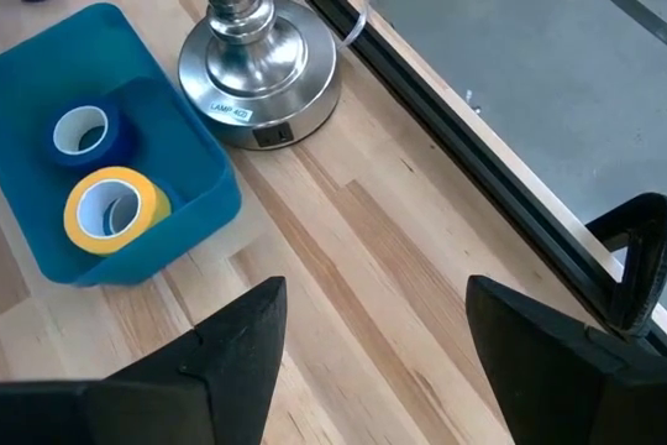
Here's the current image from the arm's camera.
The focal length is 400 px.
Query: Sideways distance, fingertips to the blue tape roll at pixel 85,148?
Result: Left 22.5 centimetres
Query: Approach-axis distance from fingertips to the blue tape roll at pixel 85,148, please.
Result: 23.2 centimetres
